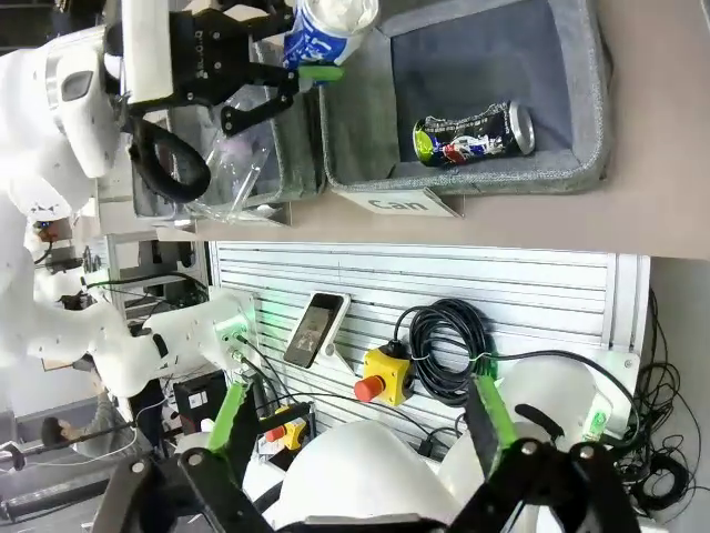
Could you estimate how much farther the surface at (266, 218) is from the camera than the surface at (646, 312)? (in millimetres) A rough figure will do. -> 224
Depth difference? the surface at (634, 190) vs. the surface at (165, 29). (in millimetres) A rough figure will do. -> 118
How far from the surface at (178, 299) is the surface at (634, 190)? (in millimetres) A rough figure will do. -> 2663
Could you figure out which of the surface at (178, 299) and the surface at (475, 62) is farther away? -> surface at (178, 299)
Please compute the straight-line distance between the surface at (475, 62) and the surface at (266, 218). (in millimetres) A rough figure will do. -> 394
